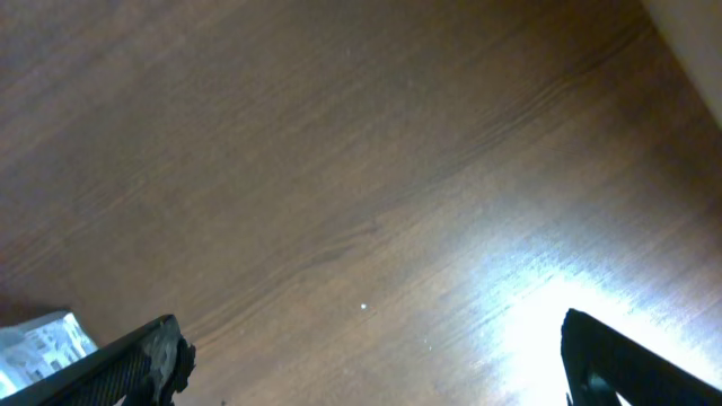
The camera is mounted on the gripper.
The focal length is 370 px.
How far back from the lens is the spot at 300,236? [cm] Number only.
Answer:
38.5
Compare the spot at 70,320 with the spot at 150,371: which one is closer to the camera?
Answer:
spot at 150,371
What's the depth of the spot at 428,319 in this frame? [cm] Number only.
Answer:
38.9
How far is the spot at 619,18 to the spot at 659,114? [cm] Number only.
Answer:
11.1
